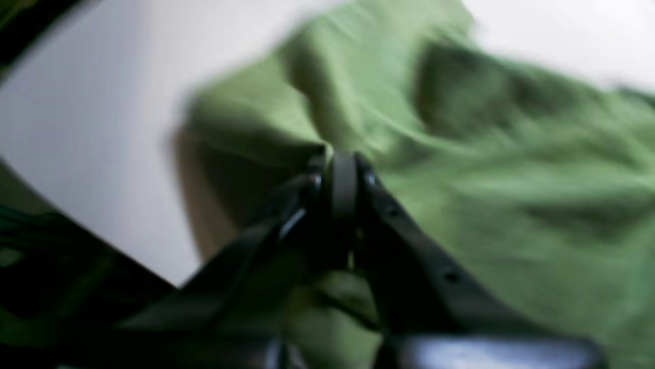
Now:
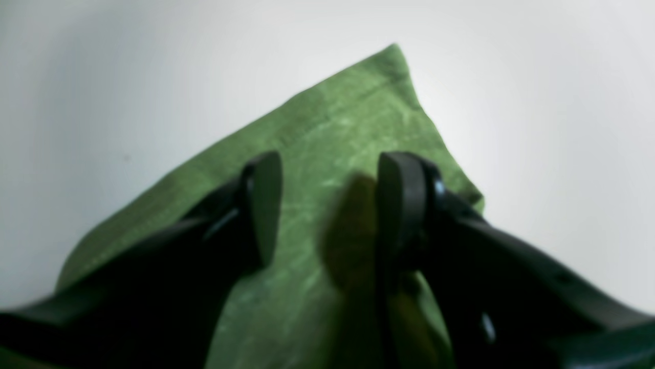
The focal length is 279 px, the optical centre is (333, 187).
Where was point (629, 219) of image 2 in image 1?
[546, 41]
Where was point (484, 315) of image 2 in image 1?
on the gripper
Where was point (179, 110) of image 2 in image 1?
out of view
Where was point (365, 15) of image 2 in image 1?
out of view
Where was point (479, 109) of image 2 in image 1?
out of view
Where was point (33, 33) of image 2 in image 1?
out of view
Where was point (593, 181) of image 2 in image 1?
[522, 24]
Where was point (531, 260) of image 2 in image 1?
on the gripper
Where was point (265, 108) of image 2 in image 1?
out of view
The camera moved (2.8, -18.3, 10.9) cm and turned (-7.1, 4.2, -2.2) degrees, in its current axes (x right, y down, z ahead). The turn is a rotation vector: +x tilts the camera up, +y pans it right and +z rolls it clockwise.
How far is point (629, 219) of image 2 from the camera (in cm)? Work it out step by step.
In image 1: (546, 41)
Lens distortion: too large to triangulate
Depth by eye ≈ 15.2 cm
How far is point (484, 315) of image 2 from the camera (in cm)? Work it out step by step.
In image 1: it moves with the camera, so can't triangulate
Depth by eye ≈ 6.8 cm
